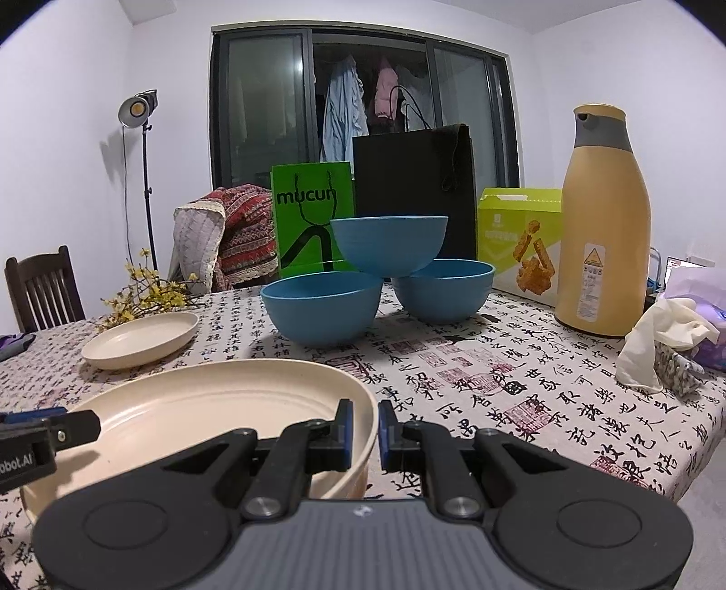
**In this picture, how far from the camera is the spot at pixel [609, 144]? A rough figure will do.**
0.30 meters

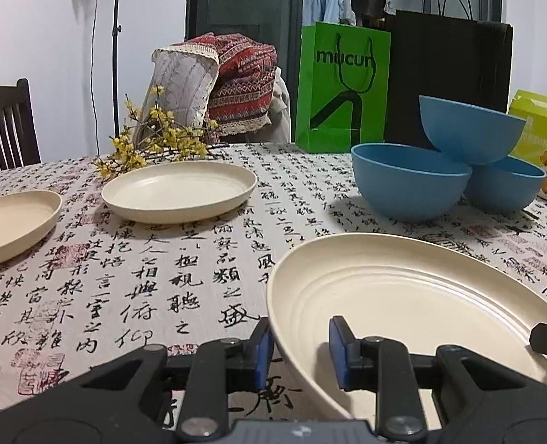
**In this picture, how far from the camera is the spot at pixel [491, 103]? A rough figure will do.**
0.58 meters

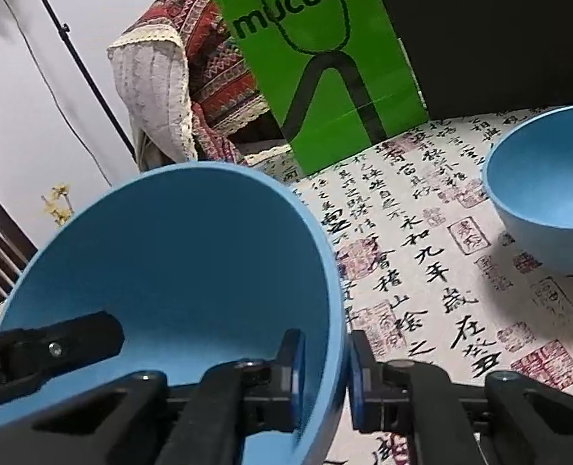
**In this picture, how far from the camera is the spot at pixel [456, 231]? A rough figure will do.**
0.38 meters

